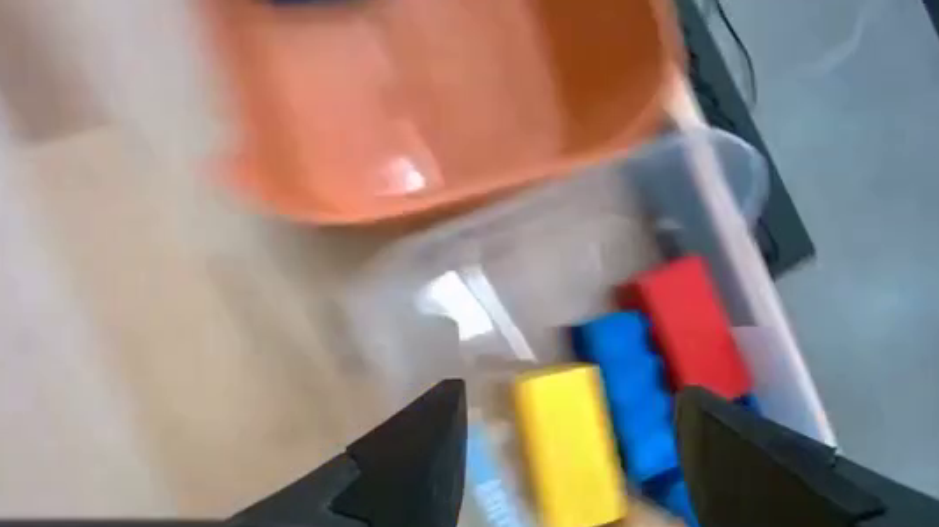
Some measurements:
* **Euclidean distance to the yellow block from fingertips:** 105 millimeters
